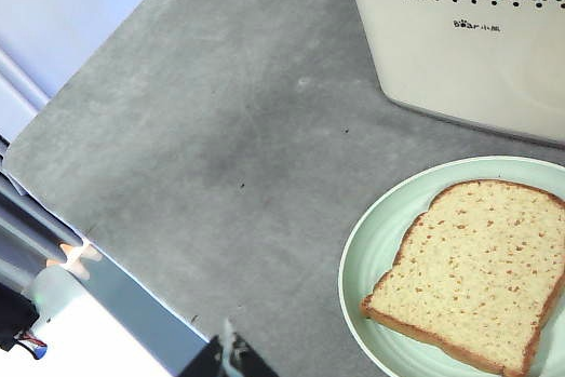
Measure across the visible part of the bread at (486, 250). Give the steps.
Actual size ~ 13.8 cm
Edge pixels: (440, 347), (519, 184)
Size in the image = sqrt((519 - 440)**2 + (347 - 184)**2) = 181 px
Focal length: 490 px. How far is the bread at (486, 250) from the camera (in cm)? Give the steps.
Distance from the camera = focal length * actual size / size in the image = 490 * 13.8 / 181 = 37.4 cm
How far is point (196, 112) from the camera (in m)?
0.623
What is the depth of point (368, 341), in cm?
35.9
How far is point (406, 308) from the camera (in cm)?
35.6
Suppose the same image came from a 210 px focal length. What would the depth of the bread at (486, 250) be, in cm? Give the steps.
Distance from the camera = focal length * actual size / size in the image = 210 * 13.8 / 181 = 16.0 cm
